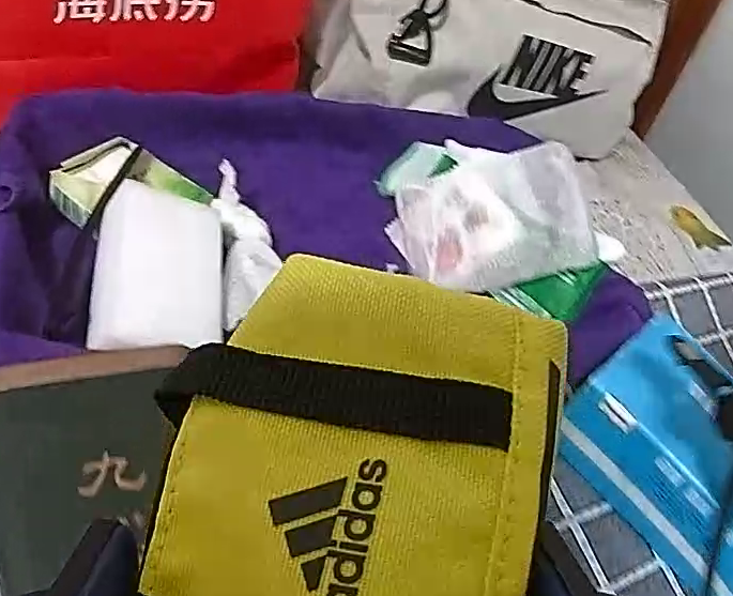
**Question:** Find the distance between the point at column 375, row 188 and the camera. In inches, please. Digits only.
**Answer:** 16.5

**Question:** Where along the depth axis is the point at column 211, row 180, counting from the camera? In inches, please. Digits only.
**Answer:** 15.0

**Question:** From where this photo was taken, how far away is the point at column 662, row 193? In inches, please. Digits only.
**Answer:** 23.1

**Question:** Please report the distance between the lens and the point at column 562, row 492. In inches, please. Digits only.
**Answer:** 12.2

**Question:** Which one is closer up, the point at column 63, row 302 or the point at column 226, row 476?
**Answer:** point at column 226, row 476

